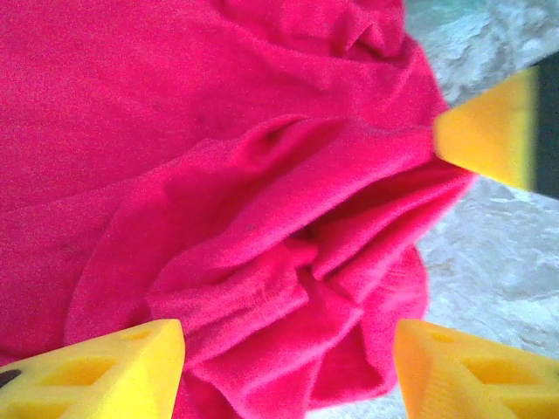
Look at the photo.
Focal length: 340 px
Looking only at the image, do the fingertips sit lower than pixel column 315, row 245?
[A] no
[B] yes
[B]

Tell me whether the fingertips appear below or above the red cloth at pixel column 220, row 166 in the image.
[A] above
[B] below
[B]

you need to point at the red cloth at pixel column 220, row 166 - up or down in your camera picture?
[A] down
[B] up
[B]

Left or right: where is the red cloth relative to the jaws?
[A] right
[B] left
[B]

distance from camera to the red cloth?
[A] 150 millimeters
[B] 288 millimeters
[A]

